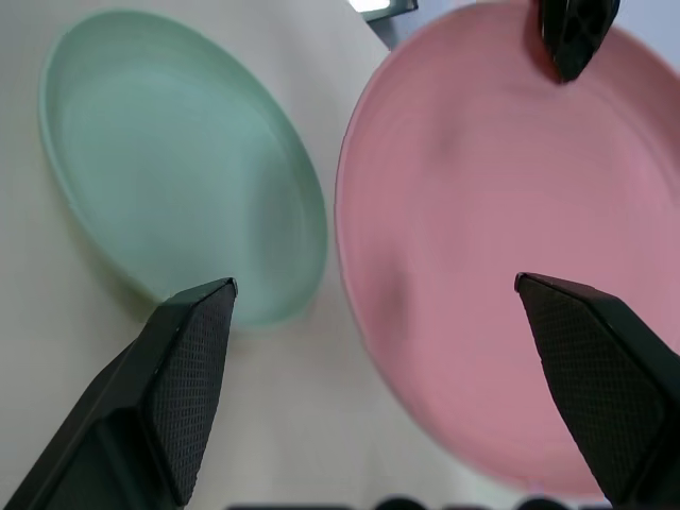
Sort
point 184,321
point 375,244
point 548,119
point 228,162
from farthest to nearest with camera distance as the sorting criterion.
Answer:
point 228,162 > point 548,119 > point 375,244 > point 184,321

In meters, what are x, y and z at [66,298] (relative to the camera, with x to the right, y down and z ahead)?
(-0.108, 0.017, 0.168)

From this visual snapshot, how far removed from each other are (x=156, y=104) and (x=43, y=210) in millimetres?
100

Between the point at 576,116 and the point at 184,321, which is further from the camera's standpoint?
the point at 576,116

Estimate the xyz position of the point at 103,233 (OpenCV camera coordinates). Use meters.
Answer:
(-0.102, -0.010, 0.186)

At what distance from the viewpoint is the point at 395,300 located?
0.489 ft

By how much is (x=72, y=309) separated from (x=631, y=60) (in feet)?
0.845

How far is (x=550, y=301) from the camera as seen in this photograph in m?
0.091

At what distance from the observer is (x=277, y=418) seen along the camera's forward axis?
9.37 inches

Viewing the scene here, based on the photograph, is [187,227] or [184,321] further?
[187,227]

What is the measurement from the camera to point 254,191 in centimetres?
28.6

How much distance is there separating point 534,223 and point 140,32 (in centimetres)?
23.5

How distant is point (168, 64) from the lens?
25.4 cm

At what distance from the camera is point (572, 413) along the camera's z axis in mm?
82

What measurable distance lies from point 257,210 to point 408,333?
0.163 m

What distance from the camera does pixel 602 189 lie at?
191mm

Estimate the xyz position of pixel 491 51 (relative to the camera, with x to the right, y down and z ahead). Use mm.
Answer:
(64, -85, 173)

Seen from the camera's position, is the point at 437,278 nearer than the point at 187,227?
Yes

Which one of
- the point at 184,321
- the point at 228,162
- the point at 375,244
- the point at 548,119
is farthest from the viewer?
the point at 228,162

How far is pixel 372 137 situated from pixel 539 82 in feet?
0.288

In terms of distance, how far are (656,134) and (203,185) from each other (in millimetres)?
233

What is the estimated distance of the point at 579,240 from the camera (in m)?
0.185

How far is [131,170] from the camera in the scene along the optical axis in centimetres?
21.3
